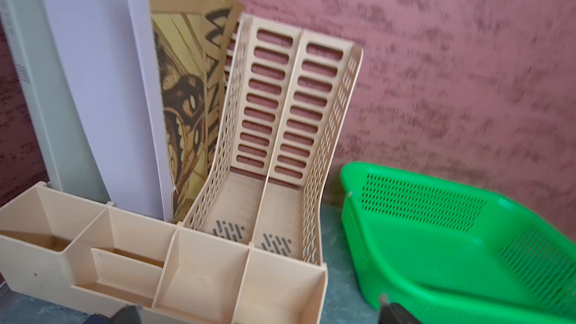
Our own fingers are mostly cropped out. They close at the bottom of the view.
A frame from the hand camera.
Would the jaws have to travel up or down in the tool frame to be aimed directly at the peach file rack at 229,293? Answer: Down.
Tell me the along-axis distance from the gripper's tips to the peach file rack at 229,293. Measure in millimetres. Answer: About 136 millimetres.
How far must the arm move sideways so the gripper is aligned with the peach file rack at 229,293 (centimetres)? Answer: Left 3.6 centimetres.
